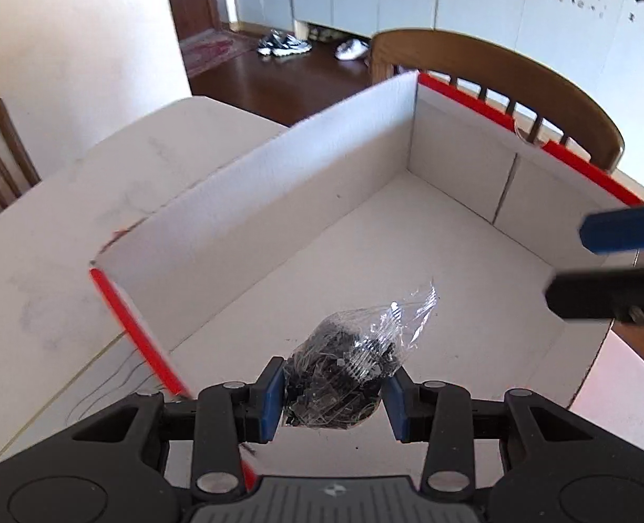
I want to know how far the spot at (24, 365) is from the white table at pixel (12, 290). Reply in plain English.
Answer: The distance is about 97 millimeters.
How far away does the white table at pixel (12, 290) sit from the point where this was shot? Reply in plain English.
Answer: About 311 millimeters.
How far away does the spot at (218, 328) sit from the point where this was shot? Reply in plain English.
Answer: Somewhere near 279 millimeters.
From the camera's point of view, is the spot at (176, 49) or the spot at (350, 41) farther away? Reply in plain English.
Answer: The farther one is the spot at (350, 41).
